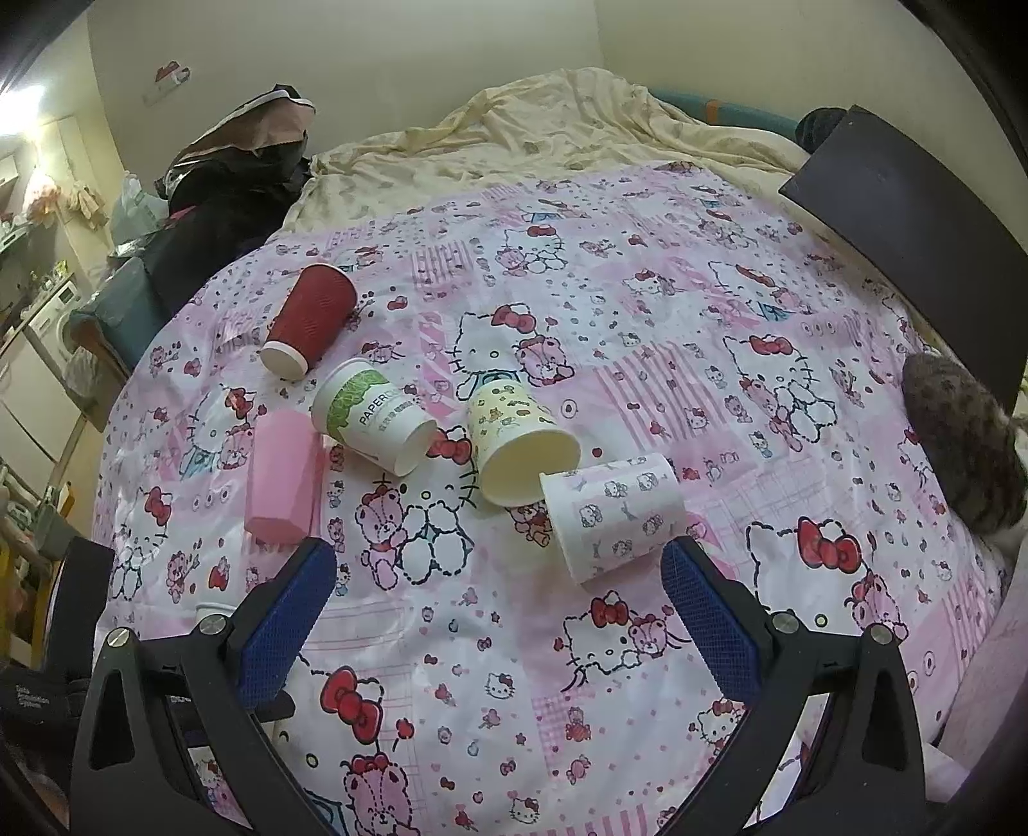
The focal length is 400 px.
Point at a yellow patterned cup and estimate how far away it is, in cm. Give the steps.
Location: (519, 442)
Edge pixels: (479, 476), (544, 410)
Size in pixels = sqrt((544 - 479)^2 + (476 - 410)^2) = 93 px
Real size ≈ 5.9 cm
Depth = focal length * real size / size in pixels = 400 * 5.9 / 93 = 25.4 cm
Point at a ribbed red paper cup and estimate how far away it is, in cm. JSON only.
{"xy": [322, 297], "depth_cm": 41.2}
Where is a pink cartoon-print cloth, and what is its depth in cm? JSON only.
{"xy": [466, 689], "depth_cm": 19.8}
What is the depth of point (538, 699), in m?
0.19
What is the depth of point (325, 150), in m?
1.18
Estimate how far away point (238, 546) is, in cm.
27.6
